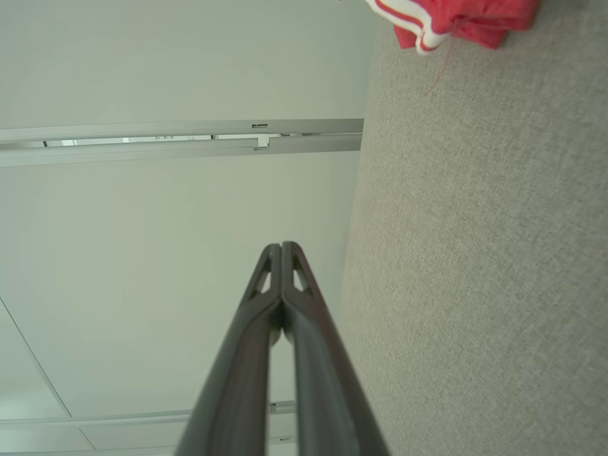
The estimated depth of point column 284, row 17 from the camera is 0.553 meters.
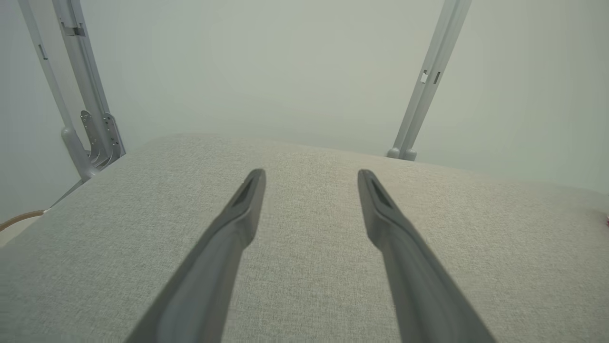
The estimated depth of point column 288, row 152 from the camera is 0.413 meters.
